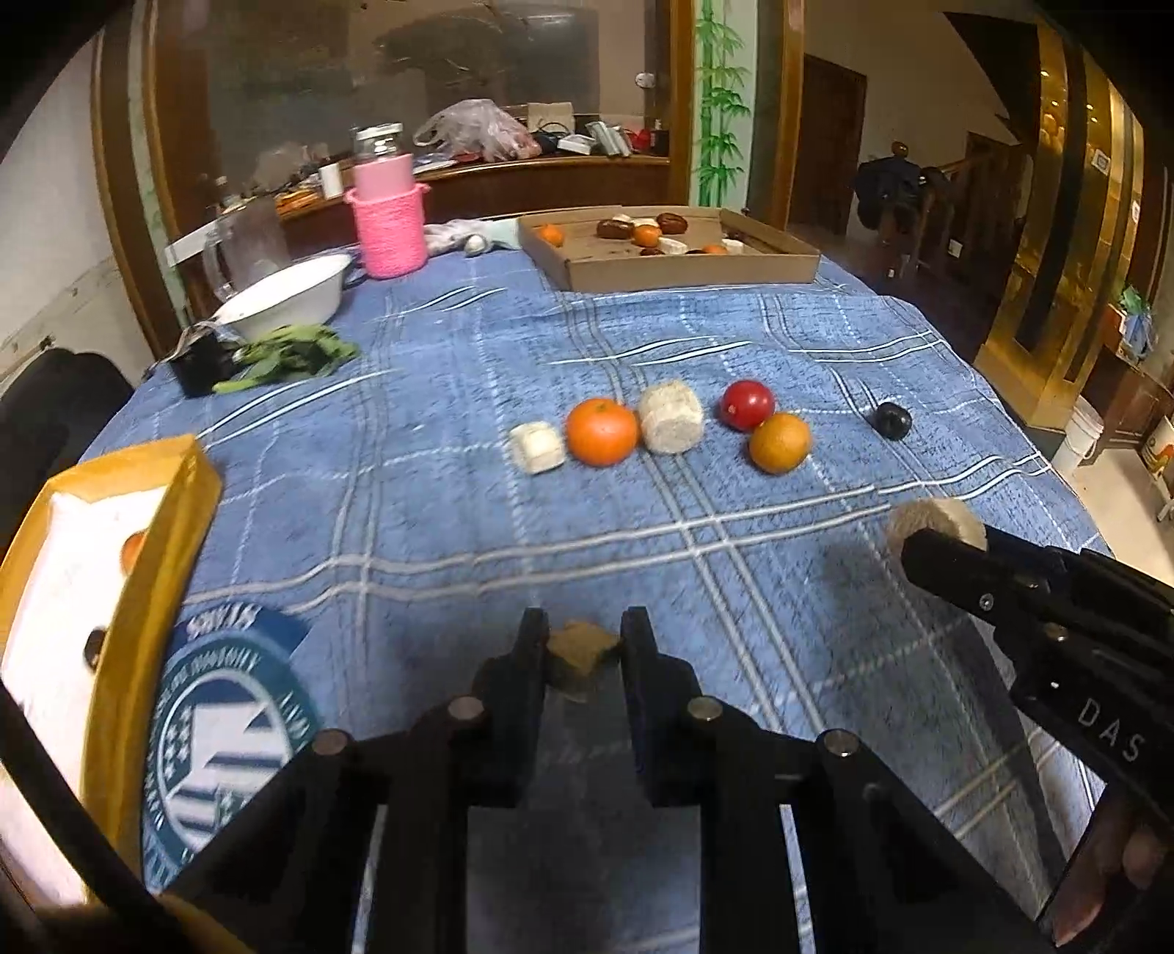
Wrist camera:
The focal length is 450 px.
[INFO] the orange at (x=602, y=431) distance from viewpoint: 207mm.
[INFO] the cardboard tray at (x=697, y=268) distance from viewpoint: 368mm.
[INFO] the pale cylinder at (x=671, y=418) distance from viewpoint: 209mm.
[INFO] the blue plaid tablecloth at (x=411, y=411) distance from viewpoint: 251mm.
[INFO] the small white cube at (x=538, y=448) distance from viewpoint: 205mm.
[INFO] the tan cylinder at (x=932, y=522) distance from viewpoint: 114mm.
